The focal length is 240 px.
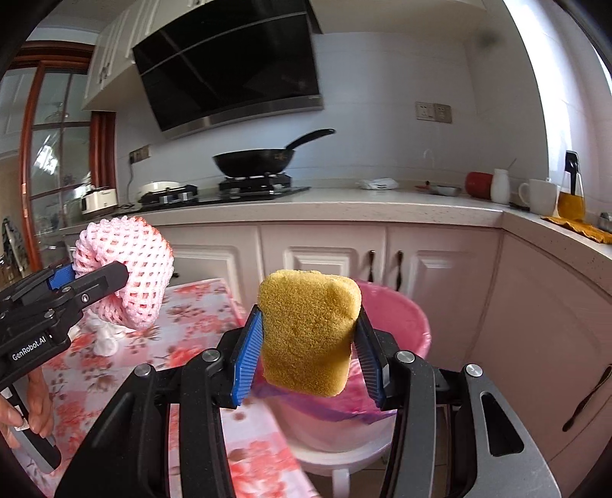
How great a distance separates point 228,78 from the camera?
79.4 centimetres

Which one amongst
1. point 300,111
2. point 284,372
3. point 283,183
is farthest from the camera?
point 300,111

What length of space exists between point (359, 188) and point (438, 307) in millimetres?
556

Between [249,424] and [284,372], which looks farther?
[249,424]

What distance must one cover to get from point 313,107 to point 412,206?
0.730 m

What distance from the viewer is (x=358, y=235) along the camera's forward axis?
50.9cm

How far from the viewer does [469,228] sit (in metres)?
0.433

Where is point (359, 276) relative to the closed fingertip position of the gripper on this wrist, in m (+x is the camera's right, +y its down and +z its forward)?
(0.121, 0.017, 0.414)

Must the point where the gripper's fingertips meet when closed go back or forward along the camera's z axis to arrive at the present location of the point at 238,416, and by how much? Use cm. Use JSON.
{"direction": "forward", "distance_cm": 10.0}

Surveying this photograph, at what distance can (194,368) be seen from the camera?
0.069 meters

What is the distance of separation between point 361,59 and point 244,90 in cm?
56.5

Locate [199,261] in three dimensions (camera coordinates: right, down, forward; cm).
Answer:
(-31.5, 2.3, 63.7)

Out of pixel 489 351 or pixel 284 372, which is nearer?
pixel 284 372

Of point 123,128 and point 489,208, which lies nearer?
point 489,208

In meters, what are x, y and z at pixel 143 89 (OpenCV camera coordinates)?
(-1.172, -1.166, 1.058)

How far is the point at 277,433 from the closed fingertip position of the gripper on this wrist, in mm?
189

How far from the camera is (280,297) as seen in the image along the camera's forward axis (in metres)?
0.112

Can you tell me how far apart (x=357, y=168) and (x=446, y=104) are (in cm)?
56.0

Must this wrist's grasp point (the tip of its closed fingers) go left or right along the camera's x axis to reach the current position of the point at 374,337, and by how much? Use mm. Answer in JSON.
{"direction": "right", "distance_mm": 26}

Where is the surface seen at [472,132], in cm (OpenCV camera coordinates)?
(77.3, -56.4, 79.7)

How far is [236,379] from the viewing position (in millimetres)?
72

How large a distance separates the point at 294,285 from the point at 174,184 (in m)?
1.258

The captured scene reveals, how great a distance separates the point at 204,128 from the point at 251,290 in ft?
3.035

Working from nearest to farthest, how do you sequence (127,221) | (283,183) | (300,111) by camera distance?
(127,221) → (283,183) → (300,111)

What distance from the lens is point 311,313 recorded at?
4.24 inches

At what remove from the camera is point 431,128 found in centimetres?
85.0

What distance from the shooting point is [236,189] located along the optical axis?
0.782 metres
